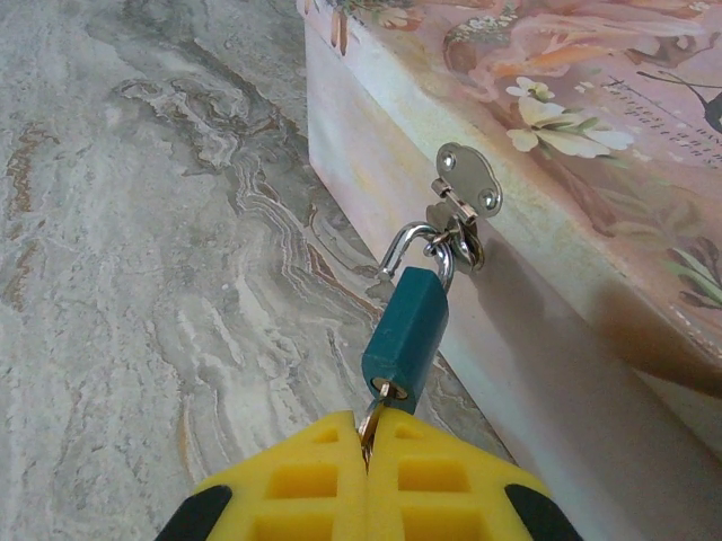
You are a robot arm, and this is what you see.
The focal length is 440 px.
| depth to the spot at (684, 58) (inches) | 5 |
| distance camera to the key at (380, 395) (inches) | 4 |
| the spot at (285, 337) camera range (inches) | 6 |
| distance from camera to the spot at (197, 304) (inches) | 7 |
